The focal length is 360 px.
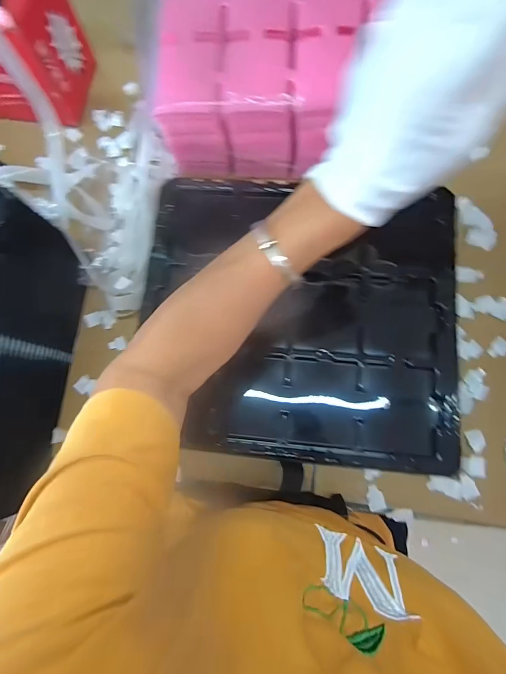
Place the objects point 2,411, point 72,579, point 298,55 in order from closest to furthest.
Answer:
point 72,579 → point 2,411 → point 298,55

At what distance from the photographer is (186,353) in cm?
27.0

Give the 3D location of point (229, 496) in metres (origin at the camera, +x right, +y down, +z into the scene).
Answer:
(-0.025, 0.173, 0.395)

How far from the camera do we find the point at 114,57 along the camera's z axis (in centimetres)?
63.0

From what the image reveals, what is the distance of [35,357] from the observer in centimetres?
38.8

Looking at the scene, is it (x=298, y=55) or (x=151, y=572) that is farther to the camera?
(x=298, y=55)

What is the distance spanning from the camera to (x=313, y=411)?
410 millimetres

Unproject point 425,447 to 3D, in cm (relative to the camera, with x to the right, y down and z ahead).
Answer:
(18.3, 11.7, 38.7)

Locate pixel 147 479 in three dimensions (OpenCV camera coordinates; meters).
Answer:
(-0.062, 0.084, 0.214)

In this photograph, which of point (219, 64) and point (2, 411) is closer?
point (2, 411)

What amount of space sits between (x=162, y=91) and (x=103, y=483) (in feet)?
1.35

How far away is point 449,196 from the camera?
431mm

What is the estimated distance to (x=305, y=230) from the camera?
0.827 ft

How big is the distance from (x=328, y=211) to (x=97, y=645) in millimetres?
257

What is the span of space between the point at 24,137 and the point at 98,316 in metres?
0.36

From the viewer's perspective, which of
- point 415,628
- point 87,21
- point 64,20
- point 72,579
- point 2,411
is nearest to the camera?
point 72,579

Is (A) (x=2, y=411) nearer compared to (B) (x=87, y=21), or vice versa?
(A) (x=2, y=411)

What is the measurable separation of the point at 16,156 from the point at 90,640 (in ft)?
2.27

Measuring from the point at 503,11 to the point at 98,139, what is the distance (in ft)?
1.73

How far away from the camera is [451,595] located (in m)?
0.26

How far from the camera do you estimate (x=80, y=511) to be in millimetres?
188

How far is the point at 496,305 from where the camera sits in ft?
1.43

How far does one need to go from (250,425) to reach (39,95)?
46.2 centimetres
